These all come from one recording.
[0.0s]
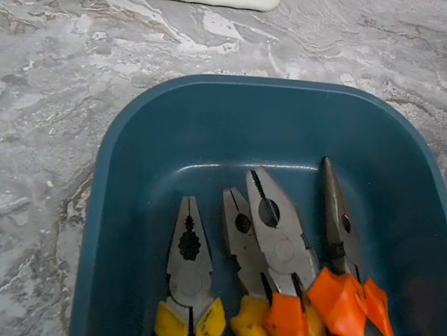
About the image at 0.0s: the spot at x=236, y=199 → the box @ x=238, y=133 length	0.04 m
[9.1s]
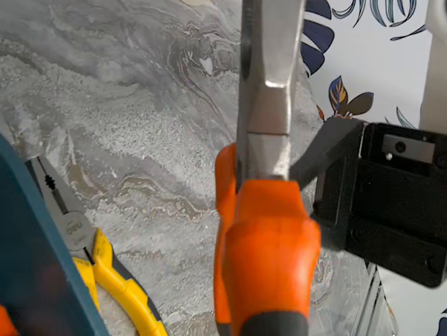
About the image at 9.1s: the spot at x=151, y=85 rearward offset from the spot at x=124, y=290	0.08 m
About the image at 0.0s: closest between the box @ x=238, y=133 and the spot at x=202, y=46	the box @ x=238, y=133
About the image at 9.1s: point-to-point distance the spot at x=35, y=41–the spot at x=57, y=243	0.14 m
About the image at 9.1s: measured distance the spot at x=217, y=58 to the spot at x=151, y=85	0.12 m
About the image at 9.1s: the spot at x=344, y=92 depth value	0.68 m
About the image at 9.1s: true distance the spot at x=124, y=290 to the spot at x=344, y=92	0.56 m
